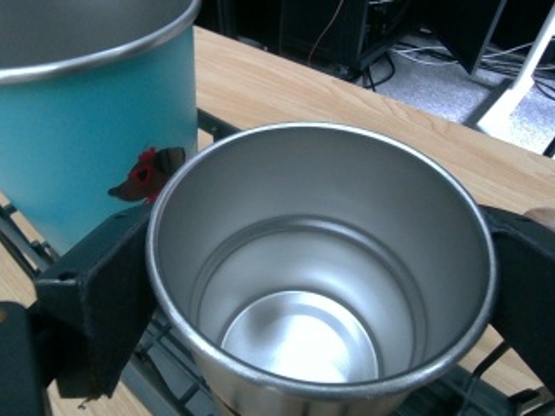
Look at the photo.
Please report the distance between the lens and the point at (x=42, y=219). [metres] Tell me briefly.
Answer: From the viewpoint of this photo, the point at (x=42, y=219) is 0.120 m away.
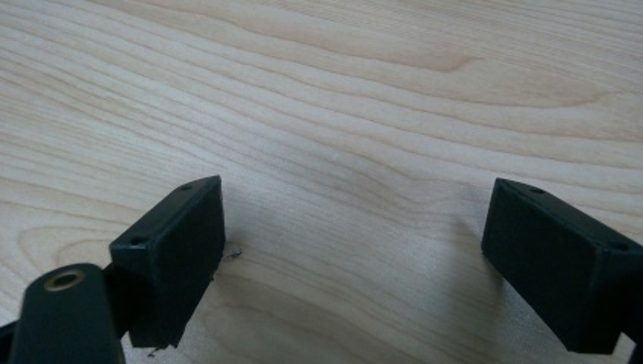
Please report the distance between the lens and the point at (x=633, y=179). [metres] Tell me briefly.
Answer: From the viewpoint of this photo, the point at (x=633, y=179) is 0.110 m away.
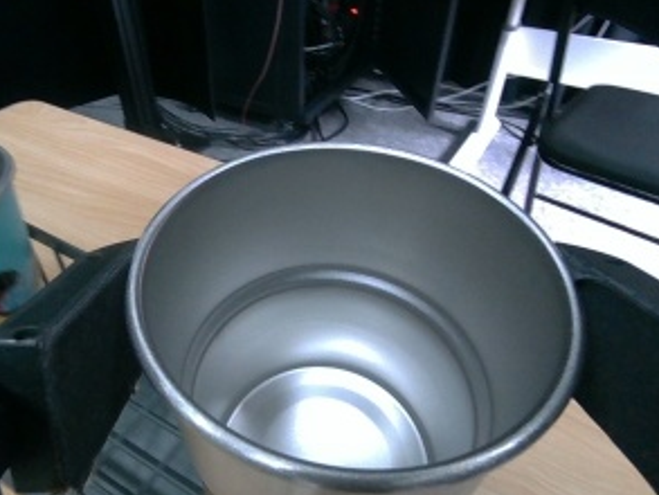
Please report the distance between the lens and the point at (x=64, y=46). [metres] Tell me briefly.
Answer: From the viewpoint of this photo, the point at (x=64, y=46) is 1.355 m away.
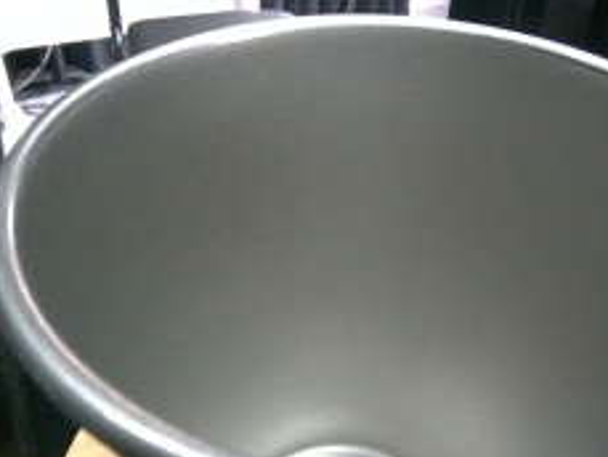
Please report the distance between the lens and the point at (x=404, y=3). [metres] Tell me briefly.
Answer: From the viewpoint of this photo, the point at (x=404, y=3) is 2.302 m away.
